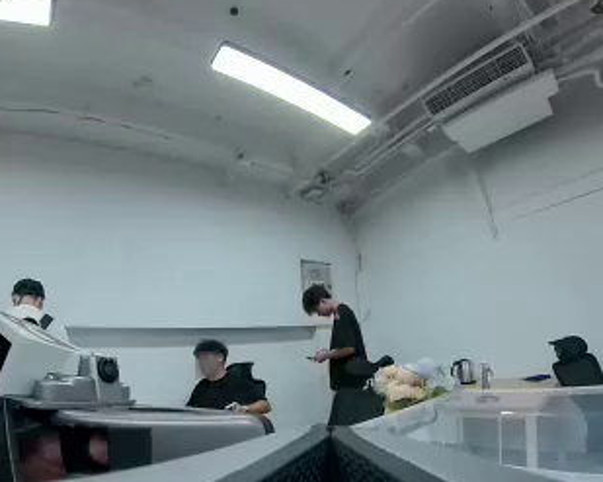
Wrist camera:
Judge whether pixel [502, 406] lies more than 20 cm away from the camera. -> yes
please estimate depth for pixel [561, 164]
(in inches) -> 75.4 in
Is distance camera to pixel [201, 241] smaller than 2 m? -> no
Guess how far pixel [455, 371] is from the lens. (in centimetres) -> 214.7 cm
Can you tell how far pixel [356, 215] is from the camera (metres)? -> 3.809 m
